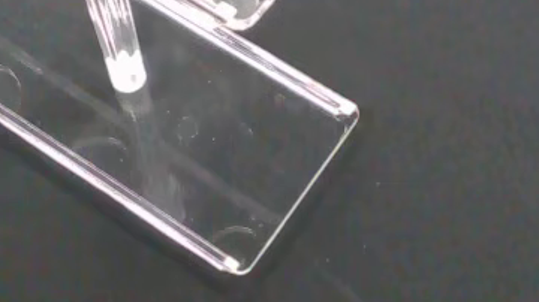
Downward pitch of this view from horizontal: 65°
